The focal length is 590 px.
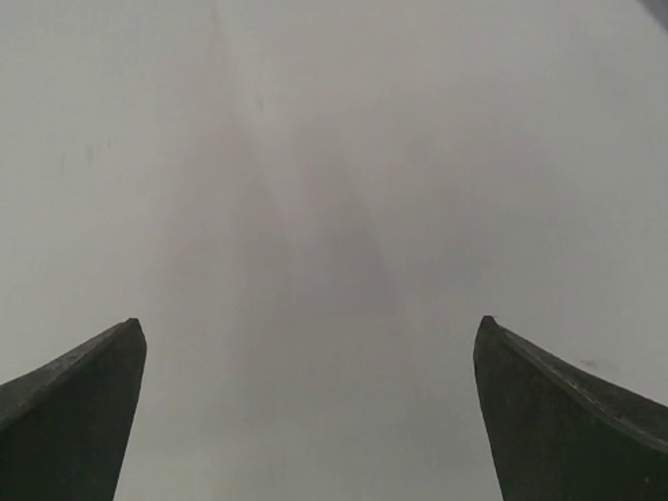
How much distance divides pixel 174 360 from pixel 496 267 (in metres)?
0.139

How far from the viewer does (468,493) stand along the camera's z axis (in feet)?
0.659

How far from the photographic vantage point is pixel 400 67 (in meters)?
0.313

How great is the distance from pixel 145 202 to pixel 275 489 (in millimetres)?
149

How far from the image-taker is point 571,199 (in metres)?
0.261

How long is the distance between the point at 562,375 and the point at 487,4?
0.914ft

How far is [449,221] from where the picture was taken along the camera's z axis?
0.260 meters

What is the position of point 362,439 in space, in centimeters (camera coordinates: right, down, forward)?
(1.0, 7.0, 21.3)

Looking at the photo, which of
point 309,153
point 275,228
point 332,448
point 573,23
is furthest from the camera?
point 573,23

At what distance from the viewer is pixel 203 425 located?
0.723 ft

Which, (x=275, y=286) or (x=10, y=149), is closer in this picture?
(x=275, y=286)

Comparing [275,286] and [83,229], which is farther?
[83,229]

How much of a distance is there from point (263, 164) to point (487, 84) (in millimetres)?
121

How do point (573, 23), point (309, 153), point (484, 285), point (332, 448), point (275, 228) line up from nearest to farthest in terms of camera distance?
point (332, 448) → point (484, 285) → point (275, 228) → point (309, 153) → point (573, 23)

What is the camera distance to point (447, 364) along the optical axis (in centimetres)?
22.6

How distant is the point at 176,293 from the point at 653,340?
19.3cm

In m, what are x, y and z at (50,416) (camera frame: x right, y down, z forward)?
(-0.047, 0.027, 0.093)

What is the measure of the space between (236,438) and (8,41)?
0.292m

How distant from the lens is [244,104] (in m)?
0.309

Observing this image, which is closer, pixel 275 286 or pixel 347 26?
pixel 275 286

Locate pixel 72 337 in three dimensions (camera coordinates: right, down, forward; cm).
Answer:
(-11.2, 3.7, 24.4)

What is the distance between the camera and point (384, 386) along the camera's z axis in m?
0.223

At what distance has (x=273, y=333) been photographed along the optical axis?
238mm
